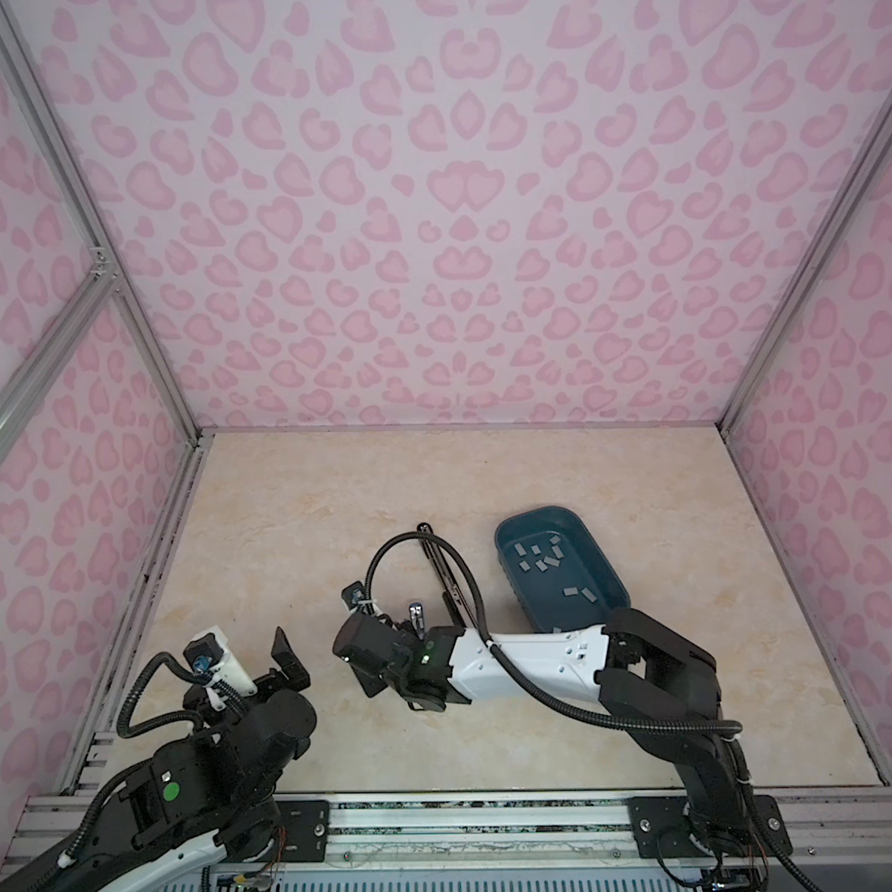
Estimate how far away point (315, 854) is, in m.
0.730
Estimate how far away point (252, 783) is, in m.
0.578
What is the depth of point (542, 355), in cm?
113.3
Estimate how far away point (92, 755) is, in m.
0.833
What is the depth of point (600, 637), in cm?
51.9
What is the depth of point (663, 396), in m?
1.216
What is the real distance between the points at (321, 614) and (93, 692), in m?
0.390
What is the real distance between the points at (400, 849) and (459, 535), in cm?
50.3
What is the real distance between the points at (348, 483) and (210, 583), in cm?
31.7
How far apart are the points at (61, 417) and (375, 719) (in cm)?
66.8
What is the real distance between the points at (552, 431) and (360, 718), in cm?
71.2
